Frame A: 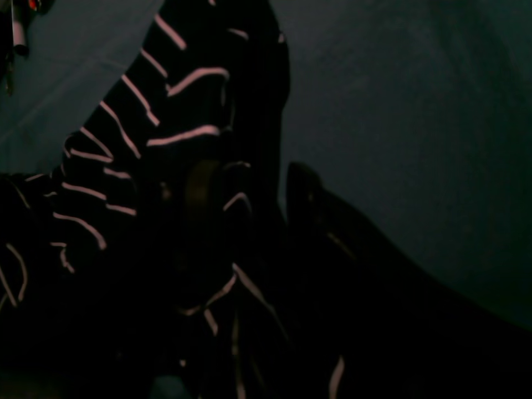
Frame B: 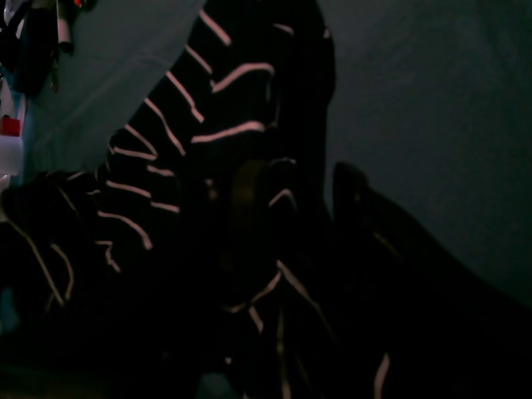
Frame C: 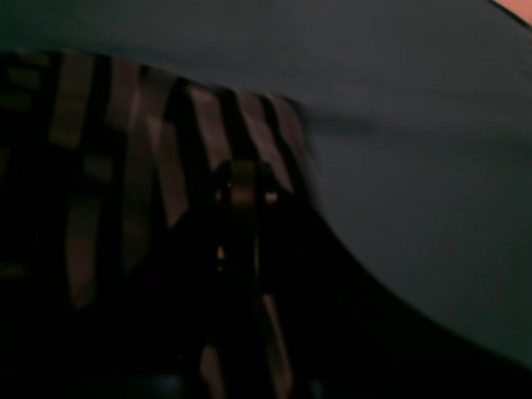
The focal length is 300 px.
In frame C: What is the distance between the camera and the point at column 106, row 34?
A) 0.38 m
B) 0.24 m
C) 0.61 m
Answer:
B
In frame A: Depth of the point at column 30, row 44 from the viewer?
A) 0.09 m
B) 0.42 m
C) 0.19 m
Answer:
B
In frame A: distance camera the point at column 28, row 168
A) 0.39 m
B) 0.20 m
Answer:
A
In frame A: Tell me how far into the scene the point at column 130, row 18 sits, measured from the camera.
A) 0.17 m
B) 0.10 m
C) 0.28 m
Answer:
C
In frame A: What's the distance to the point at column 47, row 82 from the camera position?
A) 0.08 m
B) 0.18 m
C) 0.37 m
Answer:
C
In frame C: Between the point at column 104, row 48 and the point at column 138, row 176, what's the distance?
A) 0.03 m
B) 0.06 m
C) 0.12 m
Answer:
C
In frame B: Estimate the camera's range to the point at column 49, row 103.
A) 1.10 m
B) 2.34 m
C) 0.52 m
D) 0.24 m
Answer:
C
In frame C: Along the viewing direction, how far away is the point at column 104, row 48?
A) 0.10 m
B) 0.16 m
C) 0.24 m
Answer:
C
